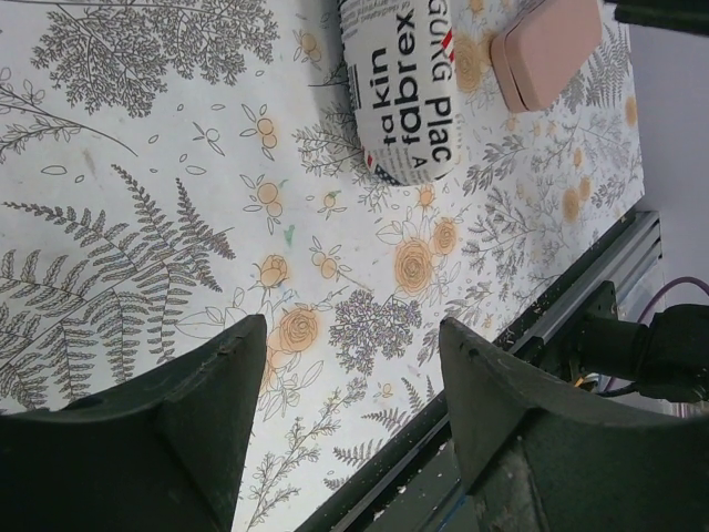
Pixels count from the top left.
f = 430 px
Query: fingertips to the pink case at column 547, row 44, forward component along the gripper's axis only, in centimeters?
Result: Approximately 31 centimeters
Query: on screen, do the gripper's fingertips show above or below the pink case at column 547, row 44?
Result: Below
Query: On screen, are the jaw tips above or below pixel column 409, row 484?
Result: Above
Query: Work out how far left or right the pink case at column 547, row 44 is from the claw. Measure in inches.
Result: 7 inches right
